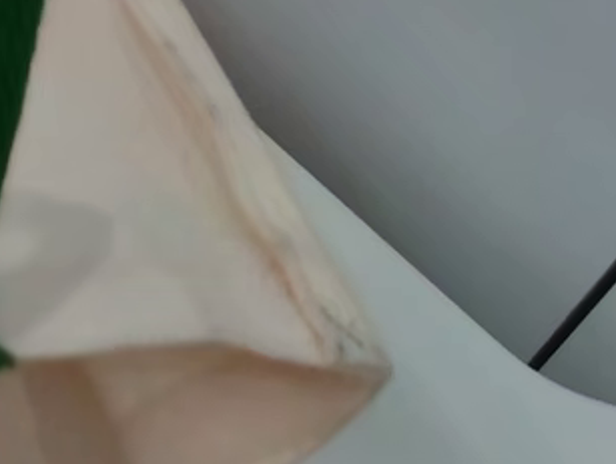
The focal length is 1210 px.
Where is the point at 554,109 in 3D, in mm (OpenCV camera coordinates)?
(69, -34, 342)

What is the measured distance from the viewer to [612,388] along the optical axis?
37.3 centimetres

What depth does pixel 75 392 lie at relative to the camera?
0.296 metres

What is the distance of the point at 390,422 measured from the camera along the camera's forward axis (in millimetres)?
325

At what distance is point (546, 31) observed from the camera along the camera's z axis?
1.087 feet

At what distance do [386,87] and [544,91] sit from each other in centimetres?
5.9

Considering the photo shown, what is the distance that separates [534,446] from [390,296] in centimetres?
5.8

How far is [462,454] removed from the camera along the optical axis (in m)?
0.326

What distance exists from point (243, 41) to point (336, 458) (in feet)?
0.546

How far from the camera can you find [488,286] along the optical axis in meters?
0.390

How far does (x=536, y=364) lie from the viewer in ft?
1.279

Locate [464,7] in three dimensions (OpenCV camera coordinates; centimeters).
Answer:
(4.4, -6.4, 34.8)

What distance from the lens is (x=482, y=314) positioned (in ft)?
1.305

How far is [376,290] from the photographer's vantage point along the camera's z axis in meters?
0.352

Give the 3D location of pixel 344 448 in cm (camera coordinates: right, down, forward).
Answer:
(0.9, 5.6, 31.6)
